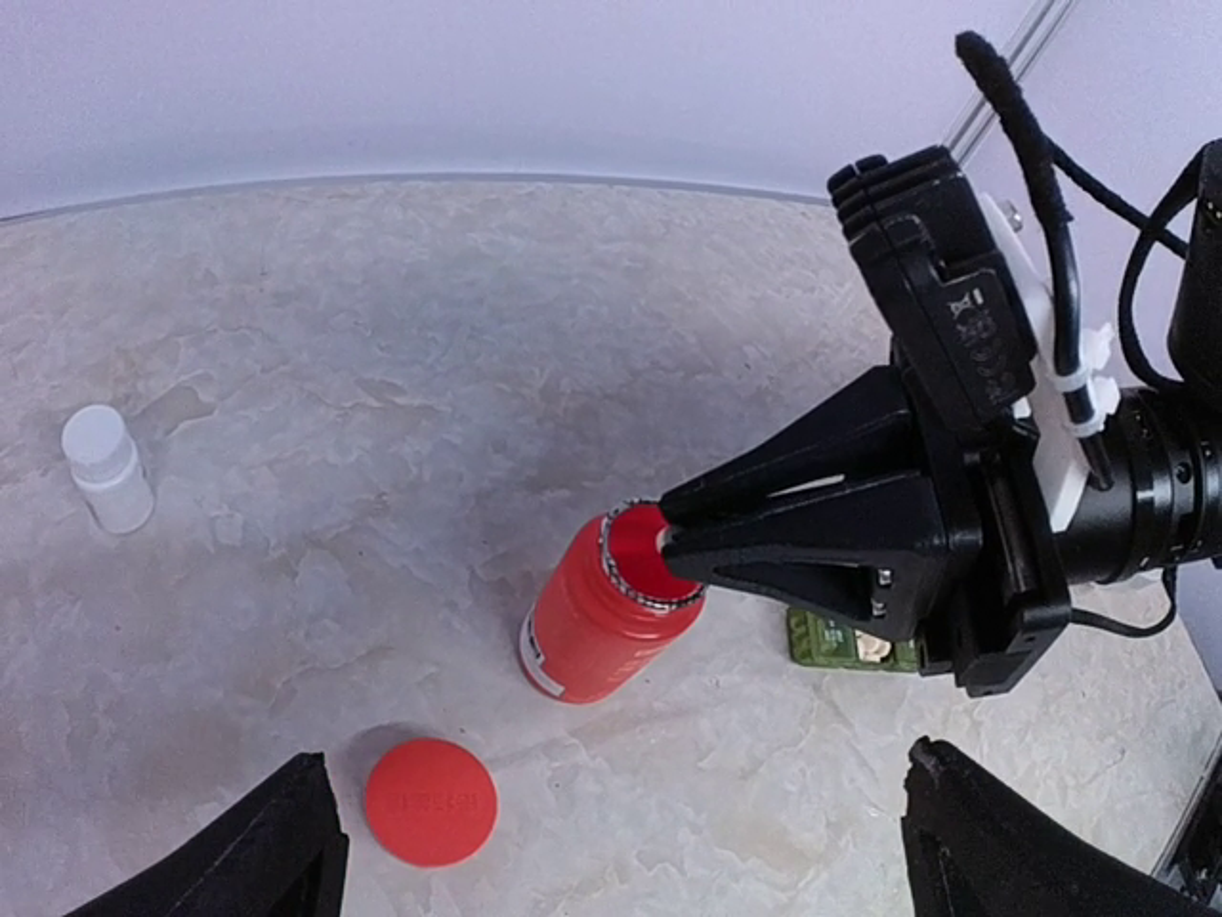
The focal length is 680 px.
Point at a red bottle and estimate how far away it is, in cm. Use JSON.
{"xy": [613, 606], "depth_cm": 21.6}
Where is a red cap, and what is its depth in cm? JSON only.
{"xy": [430, 793], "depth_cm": 22.8}
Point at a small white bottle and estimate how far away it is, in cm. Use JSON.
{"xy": [100, 447], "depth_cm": 21.5}
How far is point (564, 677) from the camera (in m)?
0.263
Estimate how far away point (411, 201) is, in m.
0.451
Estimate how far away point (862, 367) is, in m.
0.522
